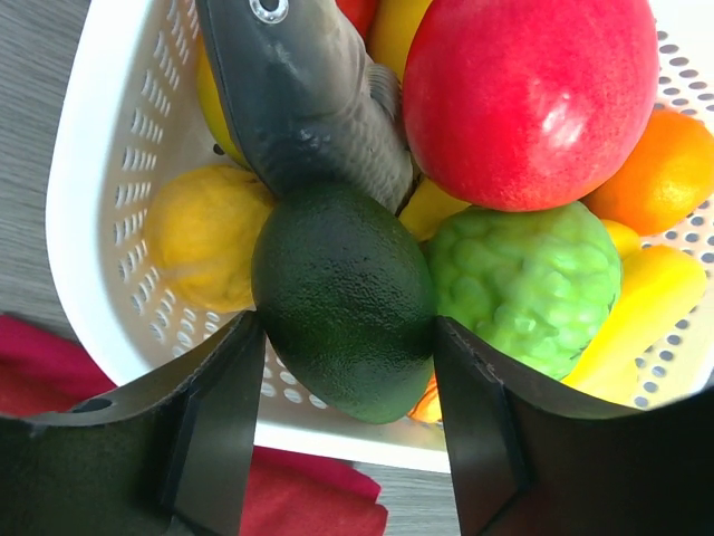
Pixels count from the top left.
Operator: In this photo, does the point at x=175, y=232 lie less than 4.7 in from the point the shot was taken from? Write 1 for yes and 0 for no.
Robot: 0
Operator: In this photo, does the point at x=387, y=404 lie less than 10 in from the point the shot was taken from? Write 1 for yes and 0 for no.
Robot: 1
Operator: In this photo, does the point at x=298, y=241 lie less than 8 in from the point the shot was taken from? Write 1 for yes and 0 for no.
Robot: 1
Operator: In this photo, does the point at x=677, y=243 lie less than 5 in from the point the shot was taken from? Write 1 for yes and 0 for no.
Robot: 0
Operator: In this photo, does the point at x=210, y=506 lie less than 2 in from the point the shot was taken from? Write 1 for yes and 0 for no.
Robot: 0
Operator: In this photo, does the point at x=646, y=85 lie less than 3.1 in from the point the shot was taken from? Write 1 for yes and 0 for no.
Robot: 0
